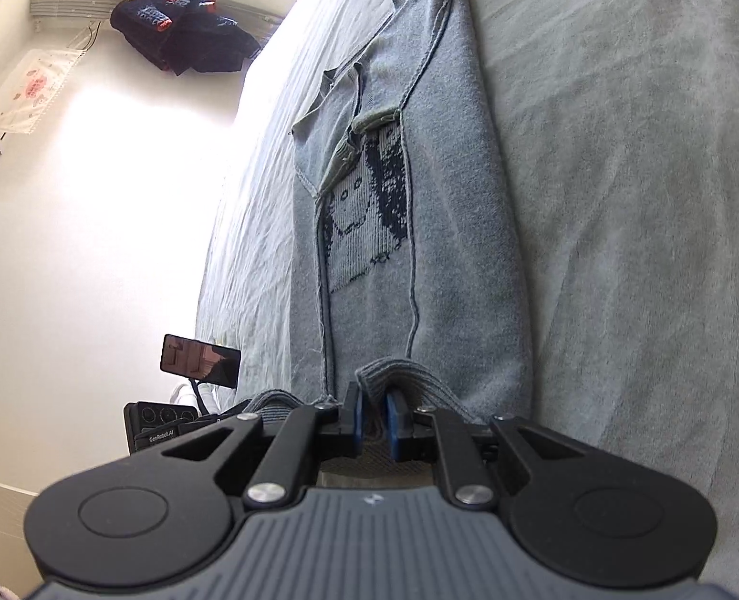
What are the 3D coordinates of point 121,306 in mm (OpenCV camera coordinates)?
(-1262, 31, 1488)

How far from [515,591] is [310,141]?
47.8 cm

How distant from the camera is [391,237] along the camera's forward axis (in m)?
0.245

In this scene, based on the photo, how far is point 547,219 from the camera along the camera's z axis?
145 mm

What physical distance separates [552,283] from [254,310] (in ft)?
1.542

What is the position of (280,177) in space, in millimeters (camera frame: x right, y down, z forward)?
(-144, -199, 540)

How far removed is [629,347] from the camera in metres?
0.104

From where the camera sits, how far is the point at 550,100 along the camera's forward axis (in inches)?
5.64

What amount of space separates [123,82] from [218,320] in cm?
216.4

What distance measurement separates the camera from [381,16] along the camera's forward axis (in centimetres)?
33.4

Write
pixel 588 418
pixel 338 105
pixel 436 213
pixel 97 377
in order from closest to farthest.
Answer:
pixel 588 418 < pixel 436 213 < pixel 338 105 < pixel 97 377

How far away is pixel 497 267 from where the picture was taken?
0.507 feet

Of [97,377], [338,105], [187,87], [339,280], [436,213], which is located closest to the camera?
[436,213]

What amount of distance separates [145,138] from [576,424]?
7.893 ft

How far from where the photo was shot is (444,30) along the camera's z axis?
0.714ft

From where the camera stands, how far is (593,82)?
12.0cm

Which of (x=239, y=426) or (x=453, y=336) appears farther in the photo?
(x=453, y=336)

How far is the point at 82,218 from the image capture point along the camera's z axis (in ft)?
4.679

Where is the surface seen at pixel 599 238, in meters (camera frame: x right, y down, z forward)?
(0.094, -0.025, 0.122)

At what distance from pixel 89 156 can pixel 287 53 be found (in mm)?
1588

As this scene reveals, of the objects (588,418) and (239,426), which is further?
(588,418)

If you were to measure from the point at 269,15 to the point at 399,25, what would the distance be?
2521 mm

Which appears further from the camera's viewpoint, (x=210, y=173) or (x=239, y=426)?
(x=210, y=173)
